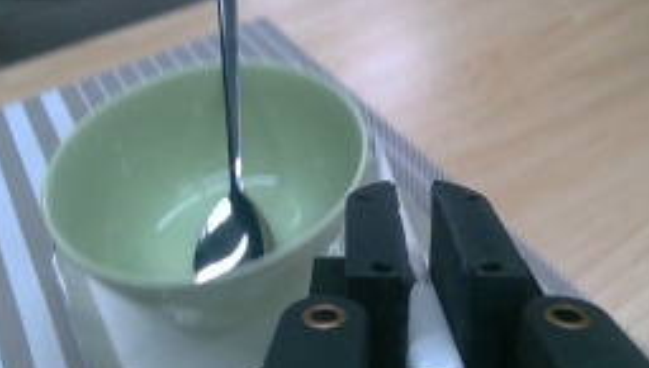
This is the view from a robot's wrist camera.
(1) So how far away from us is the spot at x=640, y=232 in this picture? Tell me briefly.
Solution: I'd say 25.3 cm.
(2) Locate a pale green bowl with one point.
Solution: x=199, y=181
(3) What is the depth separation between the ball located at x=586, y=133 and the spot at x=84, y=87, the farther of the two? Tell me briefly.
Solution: I can't see the ball here.
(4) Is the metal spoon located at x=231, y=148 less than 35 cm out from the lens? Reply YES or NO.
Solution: YES
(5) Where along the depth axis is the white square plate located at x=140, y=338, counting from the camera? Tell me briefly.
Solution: Looks like 23.2 cm.
